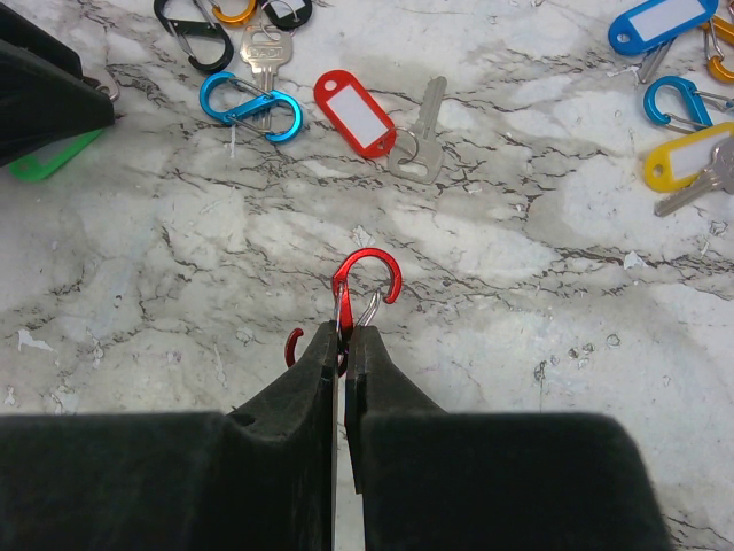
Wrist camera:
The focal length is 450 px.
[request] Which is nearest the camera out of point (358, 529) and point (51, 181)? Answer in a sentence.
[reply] It's point (358, 529).
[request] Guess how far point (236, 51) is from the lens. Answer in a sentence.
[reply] It's 21.5 centimetres away.
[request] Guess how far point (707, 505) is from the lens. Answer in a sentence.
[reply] It's about 19.2 centimetres away.
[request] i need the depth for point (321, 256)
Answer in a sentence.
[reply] That's 20.5 centimetres.
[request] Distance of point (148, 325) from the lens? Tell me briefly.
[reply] Estimated at 20.3 centimetres.
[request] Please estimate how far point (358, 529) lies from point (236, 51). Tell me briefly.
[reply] Best guess: 21.6 centimetres.
